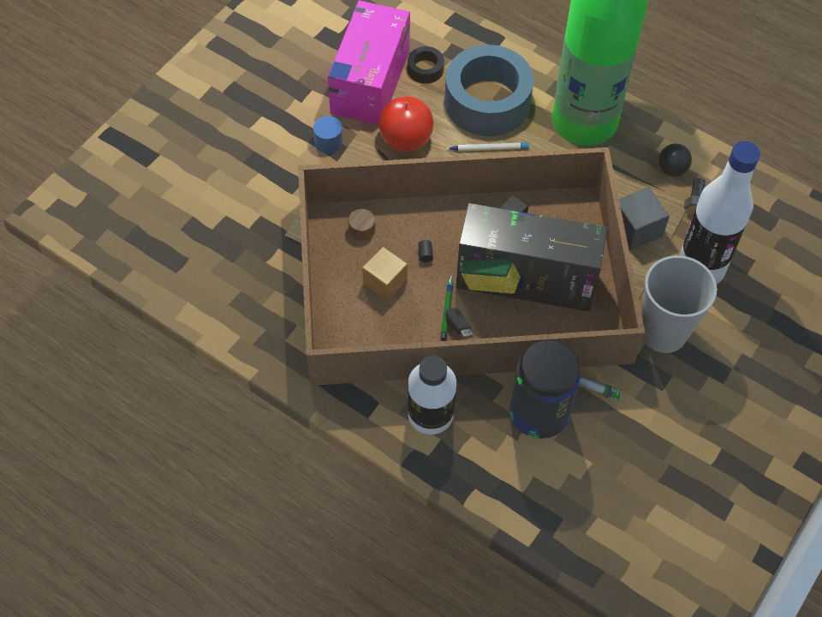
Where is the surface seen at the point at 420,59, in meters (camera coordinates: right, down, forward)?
(0.013, -0.337, 1.714)

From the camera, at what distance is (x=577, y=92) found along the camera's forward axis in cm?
156.6

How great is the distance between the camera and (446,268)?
5.073 ft

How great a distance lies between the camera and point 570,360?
135.5cm

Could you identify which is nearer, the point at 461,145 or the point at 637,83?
the point at 461,145

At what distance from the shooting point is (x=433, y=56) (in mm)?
1704

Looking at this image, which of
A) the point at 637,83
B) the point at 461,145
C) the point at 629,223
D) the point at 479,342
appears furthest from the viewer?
the point at 637,83

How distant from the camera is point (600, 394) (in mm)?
1461

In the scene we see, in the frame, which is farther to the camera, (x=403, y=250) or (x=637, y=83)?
(x=637, y=83)

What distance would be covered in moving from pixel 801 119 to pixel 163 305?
5.277 feet

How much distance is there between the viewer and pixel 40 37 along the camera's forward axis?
2.717 meters

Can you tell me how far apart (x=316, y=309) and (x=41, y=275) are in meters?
1.083

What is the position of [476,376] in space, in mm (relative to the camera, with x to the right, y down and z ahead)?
(76, 79, 1479)

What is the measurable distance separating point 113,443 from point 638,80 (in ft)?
4.299

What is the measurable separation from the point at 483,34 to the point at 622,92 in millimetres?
255

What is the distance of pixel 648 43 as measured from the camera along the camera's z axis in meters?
2.725

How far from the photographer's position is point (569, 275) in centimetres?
145.7

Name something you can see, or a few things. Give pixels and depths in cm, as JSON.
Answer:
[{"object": "cylinder", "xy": [328, 134], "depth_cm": 161.4}, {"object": "plug", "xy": [459, 323], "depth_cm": 148.1}]
